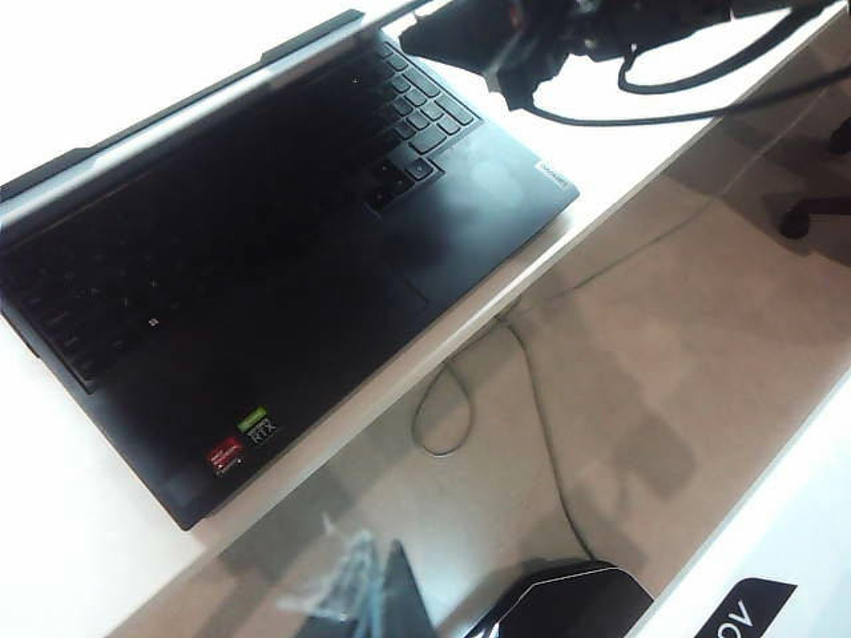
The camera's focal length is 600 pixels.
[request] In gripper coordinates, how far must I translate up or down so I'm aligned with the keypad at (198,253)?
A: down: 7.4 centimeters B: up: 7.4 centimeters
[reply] A
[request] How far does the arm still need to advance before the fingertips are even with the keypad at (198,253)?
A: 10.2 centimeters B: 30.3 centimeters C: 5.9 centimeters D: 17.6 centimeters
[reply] B
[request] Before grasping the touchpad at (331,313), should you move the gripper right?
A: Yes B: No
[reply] B
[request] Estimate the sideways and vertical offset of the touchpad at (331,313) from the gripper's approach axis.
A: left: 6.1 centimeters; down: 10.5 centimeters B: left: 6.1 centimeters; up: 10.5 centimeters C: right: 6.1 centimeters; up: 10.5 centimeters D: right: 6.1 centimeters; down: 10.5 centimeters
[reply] A
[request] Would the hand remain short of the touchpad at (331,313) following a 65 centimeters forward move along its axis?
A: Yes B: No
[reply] B
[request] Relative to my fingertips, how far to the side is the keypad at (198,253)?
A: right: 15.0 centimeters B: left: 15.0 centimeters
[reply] B
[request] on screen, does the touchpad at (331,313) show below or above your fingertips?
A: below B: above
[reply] B
